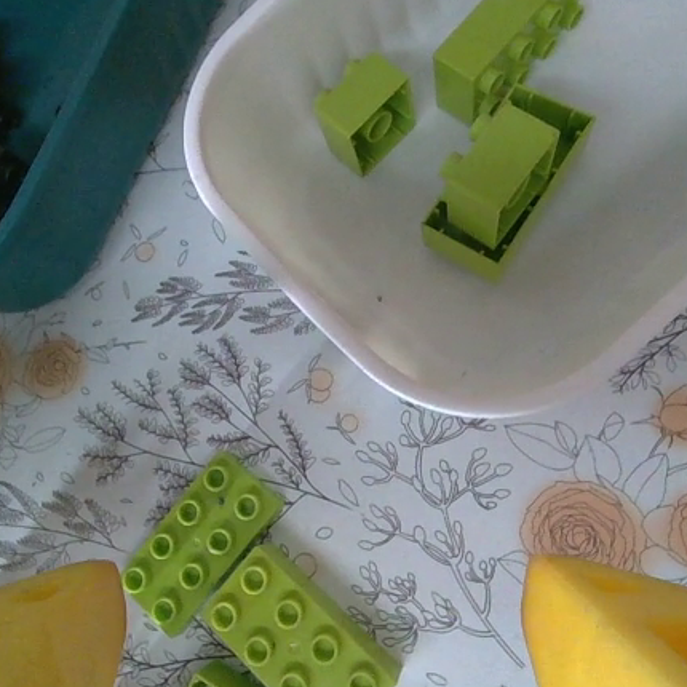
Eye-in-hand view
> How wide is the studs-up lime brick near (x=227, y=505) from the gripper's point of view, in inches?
approximately 1.2 inches
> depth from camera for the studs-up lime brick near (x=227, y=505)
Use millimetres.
approximately 231 millimetres
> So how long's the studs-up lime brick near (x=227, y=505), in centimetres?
approximately 6.3 centimetres
